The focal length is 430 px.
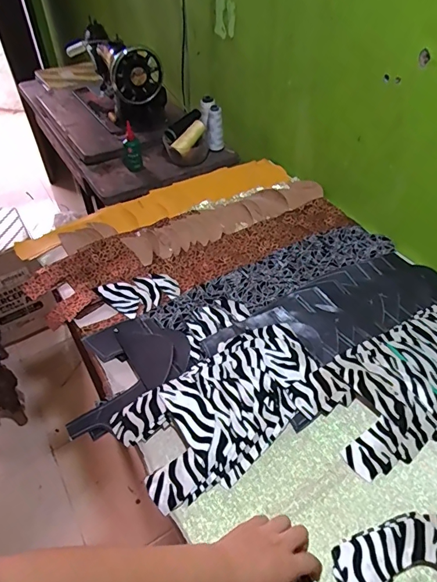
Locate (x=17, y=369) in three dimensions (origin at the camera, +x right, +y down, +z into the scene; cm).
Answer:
(-78.6, 30.5, 166.5)

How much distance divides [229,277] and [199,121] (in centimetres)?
55.6

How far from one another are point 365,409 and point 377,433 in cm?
3.5

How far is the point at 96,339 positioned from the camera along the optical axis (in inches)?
27.69

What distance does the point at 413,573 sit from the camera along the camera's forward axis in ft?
1.57

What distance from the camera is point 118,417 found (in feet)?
1.99

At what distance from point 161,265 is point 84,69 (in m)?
1.21

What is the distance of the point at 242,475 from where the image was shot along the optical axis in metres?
0.56

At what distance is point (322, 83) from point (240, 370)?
63.1 centimetres

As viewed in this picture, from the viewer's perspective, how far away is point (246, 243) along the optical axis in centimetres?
87.5

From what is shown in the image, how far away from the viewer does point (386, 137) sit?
0.79 meters

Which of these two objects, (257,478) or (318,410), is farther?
(318,410)

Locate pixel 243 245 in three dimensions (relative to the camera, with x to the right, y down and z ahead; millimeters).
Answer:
(52, -93, 871)

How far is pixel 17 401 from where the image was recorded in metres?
1.38

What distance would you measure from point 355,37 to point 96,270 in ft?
2.10

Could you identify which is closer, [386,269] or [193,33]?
[386,269]

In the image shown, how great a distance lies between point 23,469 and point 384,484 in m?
1.20

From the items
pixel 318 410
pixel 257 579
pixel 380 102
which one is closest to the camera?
pixel 257 579

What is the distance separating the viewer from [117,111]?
4.207 ft

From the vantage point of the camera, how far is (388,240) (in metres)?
0.87

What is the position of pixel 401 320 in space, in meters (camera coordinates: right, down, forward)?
(0.304, 0.050, 0.708)

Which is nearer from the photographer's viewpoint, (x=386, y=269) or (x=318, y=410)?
(x=318, y=410)

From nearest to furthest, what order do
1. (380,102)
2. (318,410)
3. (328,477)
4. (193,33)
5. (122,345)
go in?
(328,477), (318,410), (122,345), (380,102), (193,33)
